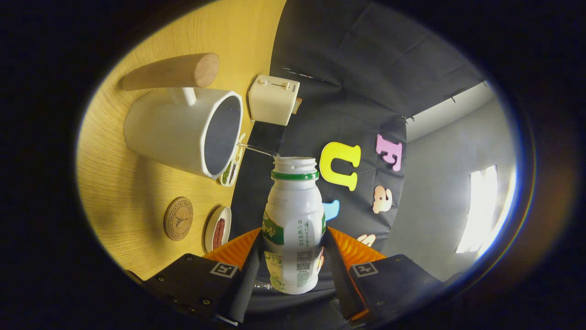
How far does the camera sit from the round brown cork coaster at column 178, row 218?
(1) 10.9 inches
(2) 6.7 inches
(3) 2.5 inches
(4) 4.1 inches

(2) 6.7 inches

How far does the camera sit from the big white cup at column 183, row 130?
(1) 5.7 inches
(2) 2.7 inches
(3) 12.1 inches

(2) 2.7 inches

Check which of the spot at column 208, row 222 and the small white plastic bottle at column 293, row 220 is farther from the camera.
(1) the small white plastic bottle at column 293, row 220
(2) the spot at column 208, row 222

(2) the spot at column 208, row 222

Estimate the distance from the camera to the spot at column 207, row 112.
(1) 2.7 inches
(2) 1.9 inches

(1) 2.7 inches

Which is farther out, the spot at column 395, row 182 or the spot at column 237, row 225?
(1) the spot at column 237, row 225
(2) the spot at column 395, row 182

(2) the spot at column 395, row 182

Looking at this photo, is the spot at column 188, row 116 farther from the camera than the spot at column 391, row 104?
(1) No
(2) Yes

(1) No

